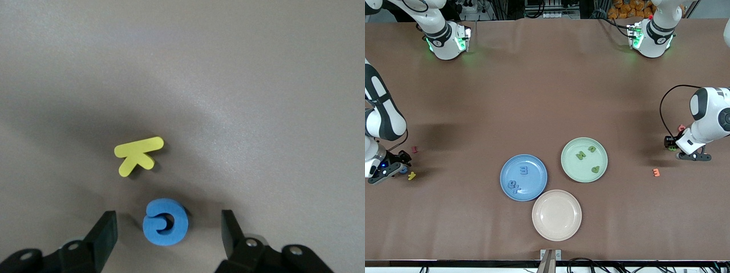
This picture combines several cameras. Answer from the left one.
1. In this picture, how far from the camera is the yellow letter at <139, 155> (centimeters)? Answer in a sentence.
From the lens, the yellow letter at <139, 155> is about 14.6 centimeters away.
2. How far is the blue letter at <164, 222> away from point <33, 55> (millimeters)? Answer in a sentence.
The estimated distance from point <33, 55> to the blue letter at <164, 222> is 144 millimeters.
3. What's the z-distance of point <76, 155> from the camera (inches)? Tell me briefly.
In camera coordinates, point <76, 155> has a depth of 5.9 inches.
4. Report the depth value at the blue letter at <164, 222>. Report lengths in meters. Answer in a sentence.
The blue letter at <164, 222> appears at a camera distance of 0.151 meters.
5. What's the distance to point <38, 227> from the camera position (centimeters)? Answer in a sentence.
From where the picture was taken, point <38, 227> is about 15.2 centimeters away.
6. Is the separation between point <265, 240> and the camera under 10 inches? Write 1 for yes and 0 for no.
1
